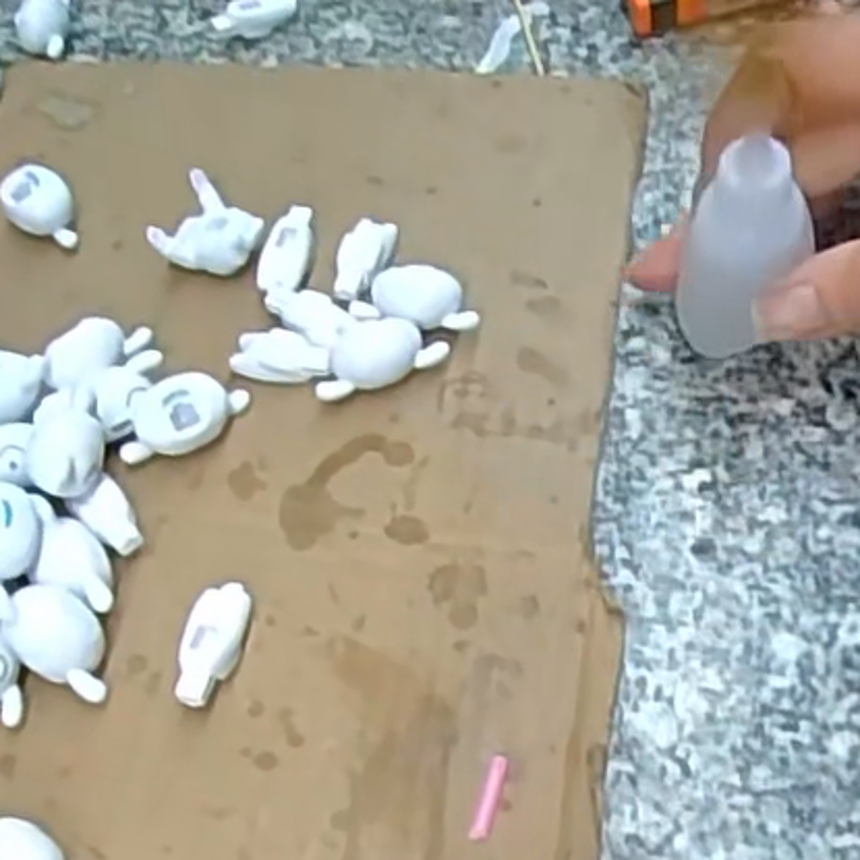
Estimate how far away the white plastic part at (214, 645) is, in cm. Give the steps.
Edges: (231, 581), (193, 710)
Actual span ≈ 3.1 cm
Span in pixels = sqrt((231 - 193)^2 + (710 - 581)^2) = 134 px
Focal length ≈ 1220 px
Distance = focal length * actual span / span in pixels = 1220 * 3.1 / 134 = 28.2 cm
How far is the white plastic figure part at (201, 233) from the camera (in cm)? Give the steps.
Edges: (188, 176), (264, 233)
Actual span ≈ 2.7 cm
Span in pixels = sqrt((264 - 188)^2 + (233 - 176)^2) = 95 px
Distance = focal length * actual span / span in pixels = 1220 * 2.7 / 95 = 34.7 cm
